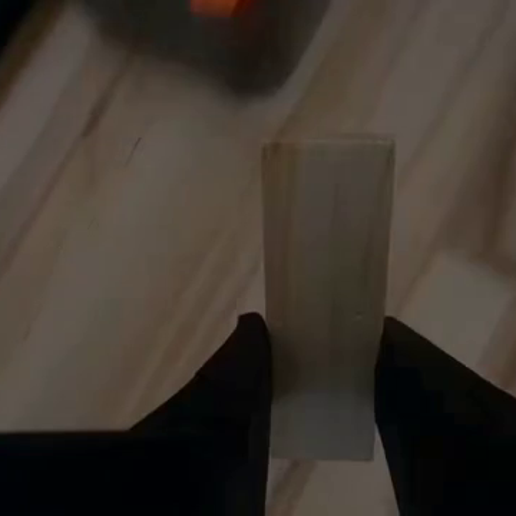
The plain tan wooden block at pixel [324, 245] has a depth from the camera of 9.1 cm.
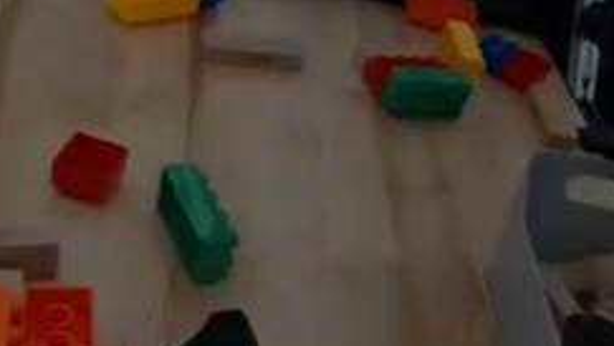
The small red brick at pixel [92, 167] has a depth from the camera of 45.2 cm.
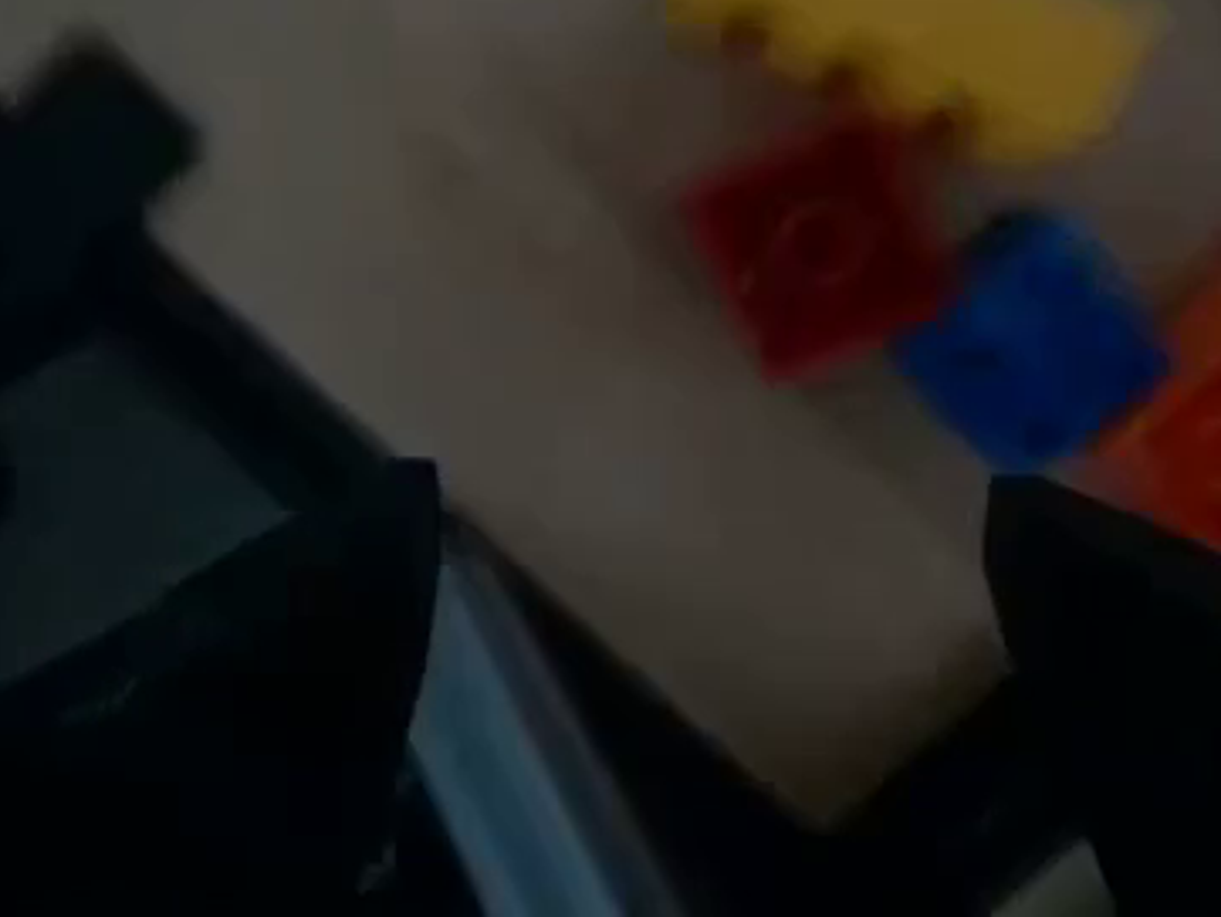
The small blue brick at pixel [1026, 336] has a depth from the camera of 16.6 cm.
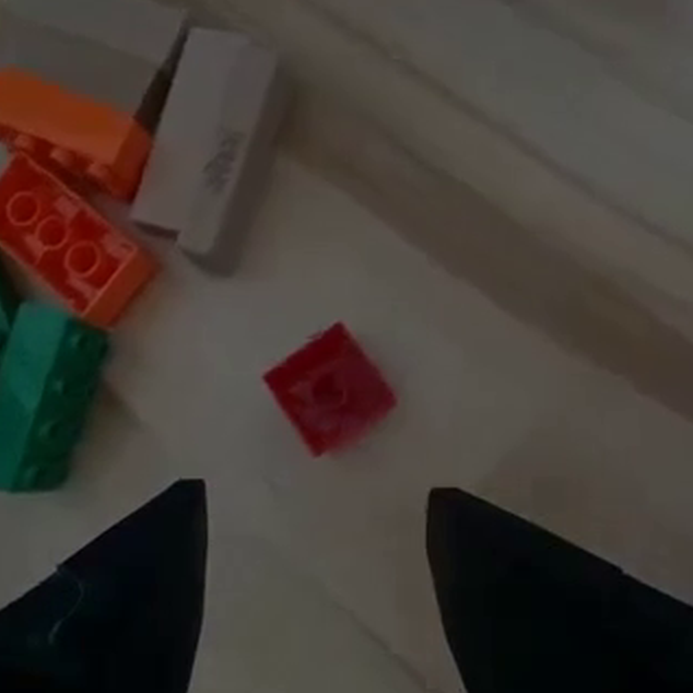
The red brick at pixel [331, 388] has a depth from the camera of 22.9 cm.
